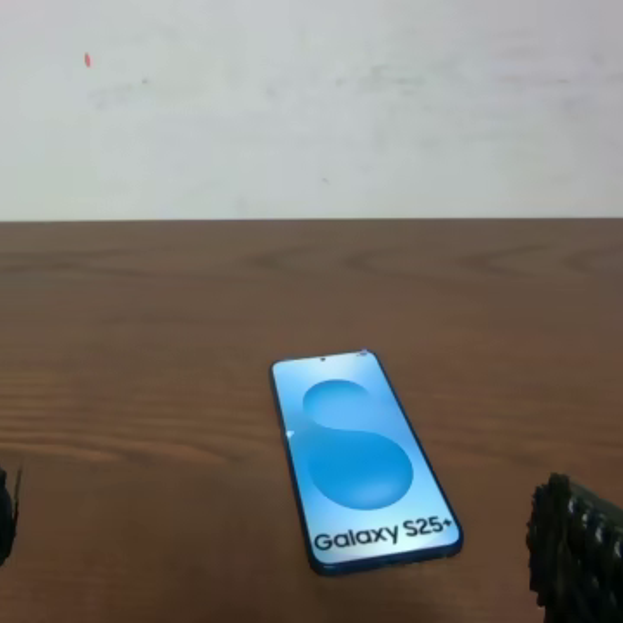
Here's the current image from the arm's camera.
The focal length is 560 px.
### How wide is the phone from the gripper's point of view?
Something like 73 millimeters.

